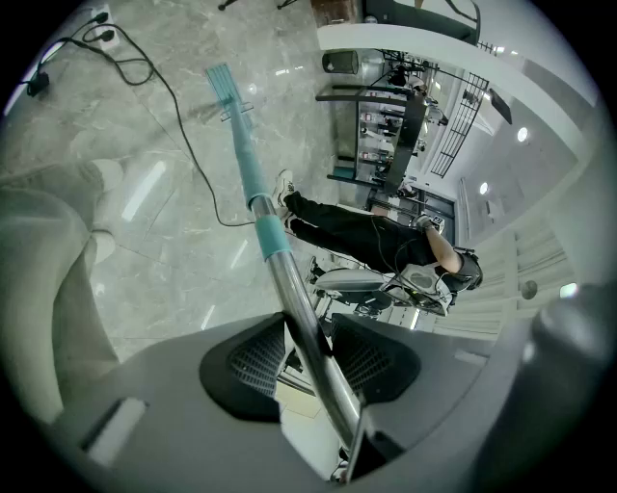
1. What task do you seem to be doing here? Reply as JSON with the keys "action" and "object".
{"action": "holding", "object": "metal pole with a teal pronged head"}
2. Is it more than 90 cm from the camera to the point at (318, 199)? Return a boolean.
True
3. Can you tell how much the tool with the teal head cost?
No, I can't tell its price from the photo.
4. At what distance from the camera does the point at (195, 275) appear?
Approx. 60.9 cm
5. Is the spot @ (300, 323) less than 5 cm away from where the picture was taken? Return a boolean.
False
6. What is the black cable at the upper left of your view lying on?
The shiny tiled floor
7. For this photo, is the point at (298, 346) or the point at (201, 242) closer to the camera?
The point at (298, 346)
